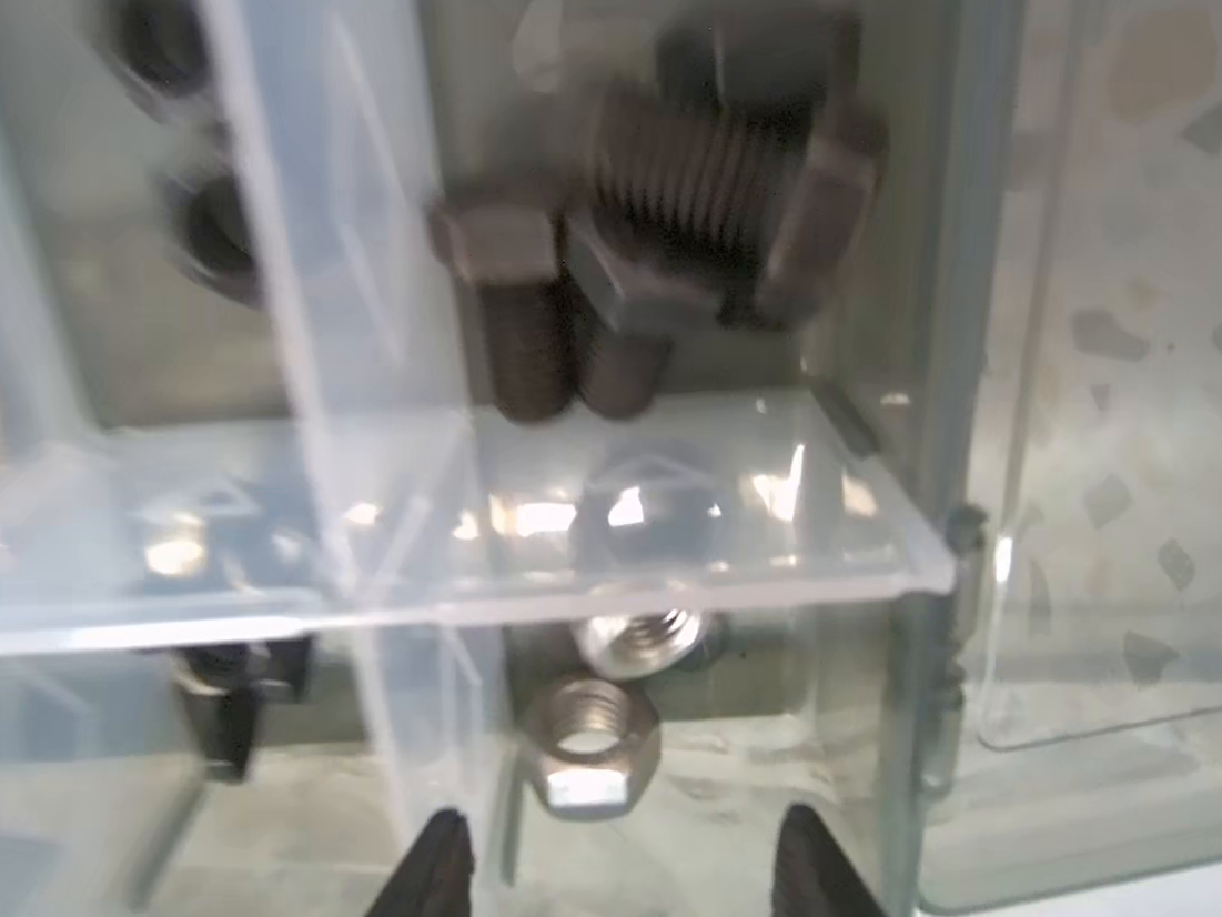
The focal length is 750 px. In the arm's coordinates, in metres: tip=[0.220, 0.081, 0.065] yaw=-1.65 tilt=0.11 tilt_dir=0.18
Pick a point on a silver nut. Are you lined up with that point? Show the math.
Silver nut: pixel (592, 726)
Where the gripper would land: (625, 616)
Offset right in the image ≈ -0.007 m
Offset up in the image ≈ -0.025 m
Image right, in the arm's axes = (cos(yaw), sin(yaw)) = (cos(-1.65), sin(-1.65)) = (-0.079, -0.997)
Image up, in the arm's axes = (-sin(yaw), cos(yaw)) = (0.997, -0.079)
Move = offset right * image right + offset up * image up = -0.007 * (-0.079, -0.997) + (-0.025) * (0.997, -0.079) = (-0.024, 0.009) m
Target = tip + move = (0.220, 0.081) + (-0.024, 0.009) = (0.196, 0.090) m
Length of the move = sqrt((-0.024)^2 + 0.009^2) = 0.026 m
Lined up (within 0.02 m)? 0.026 >= 0.02, so no
